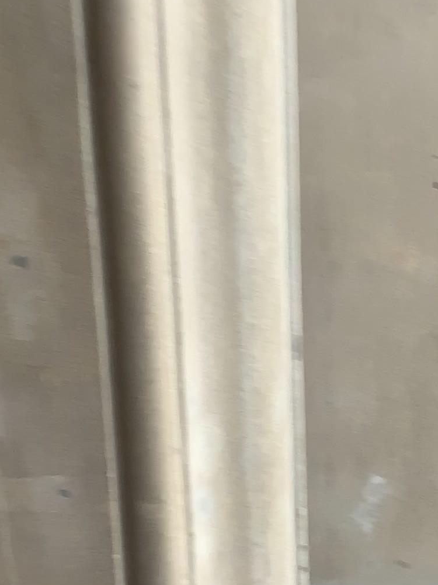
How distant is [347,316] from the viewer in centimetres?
131

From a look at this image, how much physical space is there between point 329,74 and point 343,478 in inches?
22.4

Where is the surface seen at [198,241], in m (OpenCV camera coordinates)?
(-0.02, -0.06, 1.08)

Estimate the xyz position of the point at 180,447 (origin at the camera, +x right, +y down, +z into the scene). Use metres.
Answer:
(-0.04, 0.18, 1.05)

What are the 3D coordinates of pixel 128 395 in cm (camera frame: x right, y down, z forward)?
(-10, 11, 99)

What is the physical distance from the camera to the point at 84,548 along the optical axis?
101 cm

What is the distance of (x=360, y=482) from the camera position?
135 centimetres

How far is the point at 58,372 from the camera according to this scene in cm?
98

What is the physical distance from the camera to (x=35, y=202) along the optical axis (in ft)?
3.12

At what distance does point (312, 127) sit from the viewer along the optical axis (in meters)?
1.28

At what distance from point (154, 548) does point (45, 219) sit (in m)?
0.37

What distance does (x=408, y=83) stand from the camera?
4.13 ft

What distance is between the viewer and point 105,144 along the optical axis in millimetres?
947

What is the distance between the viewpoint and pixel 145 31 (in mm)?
948
